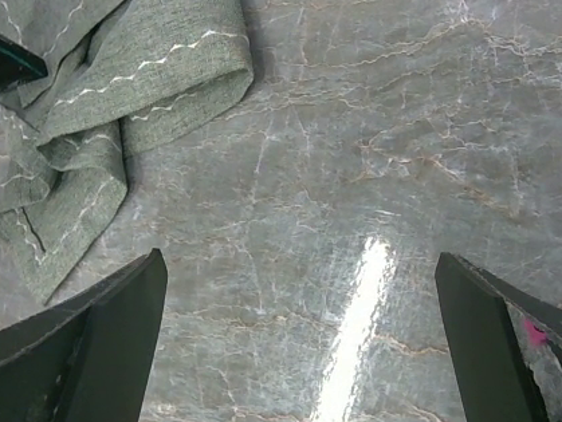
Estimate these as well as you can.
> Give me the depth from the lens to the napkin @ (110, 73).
About 32.1 cm.
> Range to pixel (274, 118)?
About 29.7 cm.
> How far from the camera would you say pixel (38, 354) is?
About 8.4 cm.
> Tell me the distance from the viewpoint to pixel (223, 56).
About 29.0 cm.
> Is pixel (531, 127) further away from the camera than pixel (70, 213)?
No.
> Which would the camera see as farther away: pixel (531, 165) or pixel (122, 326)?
Pixel (531, 165).
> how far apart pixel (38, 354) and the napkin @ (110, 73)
About 26.8 cm.
